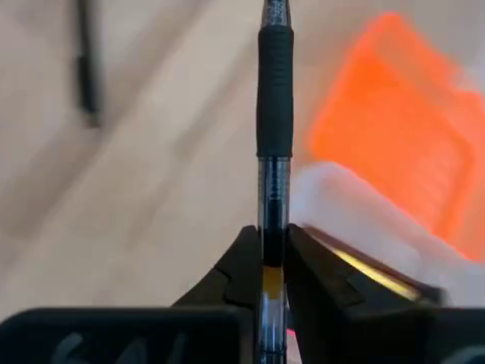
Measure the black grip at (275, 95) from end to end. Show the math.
Actual size ≈ 3.5 cm
Edges: (275, 25), (275, 156)
Apparent size = 156 - 25 = 131 px
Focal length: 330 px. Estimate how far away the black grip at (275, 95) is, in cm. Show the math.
Distance from the camera = focal length · actual size / apparent size = 330 · 3.5 / 131 = 8.8 cm
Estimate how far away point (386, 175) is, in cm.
28.7
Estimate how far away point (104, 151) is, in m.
0.194
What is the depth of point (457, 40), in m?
0.326
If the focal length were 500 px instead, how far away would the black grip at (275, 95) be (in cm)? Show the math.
Distance from the camera = focal length · actual size / apparent size = 500 · 3.5 / 131 = 13.4 cm
